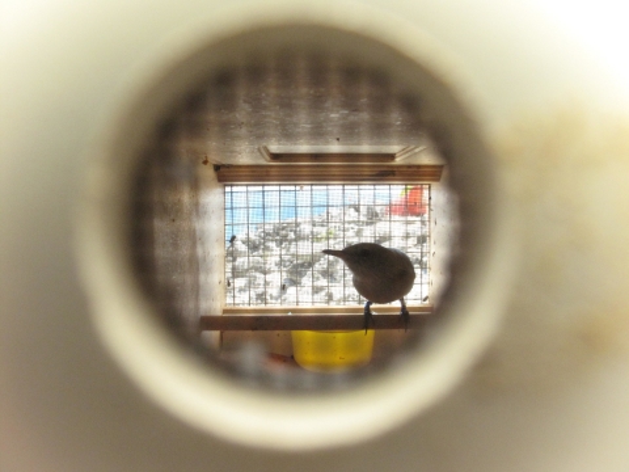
physically larger of the metal grille, the wooden beam located at 307,321 ... the metal grille
the brown bird est. width ... 5.6 centimeters
Euclidean distance the metal grille located at 309,228 to the yellow plastic dish located at 332,349 ... 15.6 centimeters
the yellow plastic dish maximum length ... 9.1 centimeters
depth at the wooden beam located at 307,321 ... 55.0 centimeters
